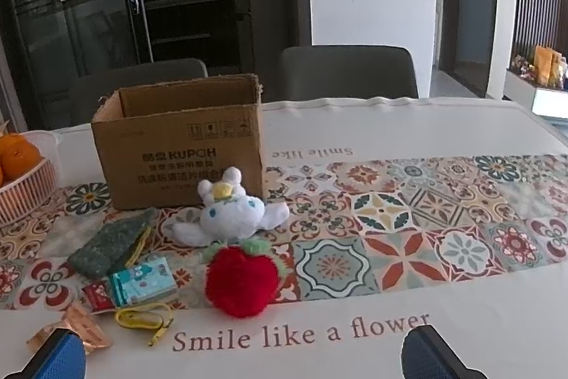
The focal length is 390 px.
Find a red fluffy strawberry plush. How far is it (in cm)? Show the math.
Location: (240, 278)
Opposite edges: (206, 272), (276, 296)
Size in pixels = √((276 - 206)² + (296 - 272)²) = 74 px
True size ≈ 7.8 cm
Distance = focal length · true size / size in pixels = 390 · 7.8 / 74 = 41.1 cm
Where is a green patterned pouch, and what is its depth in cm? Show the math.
Location: (109, 246)
Opposite edges: (82, 276), (157, 209)
Size in pixels = √((157 - 82)² + (276 - 209)²) = 101 px
True size ≈ 12.8 cm
Distance = focal length · true size / size in pixels = 390 · 12.8 / 101 = 49.4 cm
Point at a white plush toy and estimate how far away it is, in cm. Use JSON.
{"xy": [231, 210], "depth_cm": 47.5}
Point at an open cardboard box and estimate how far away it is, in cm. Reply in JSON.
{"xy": [183, 150], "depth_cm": 50.9}
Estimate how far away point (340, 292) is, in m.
0.419
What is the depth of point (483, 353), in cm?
32.8
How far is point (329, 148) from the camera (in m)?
0.679
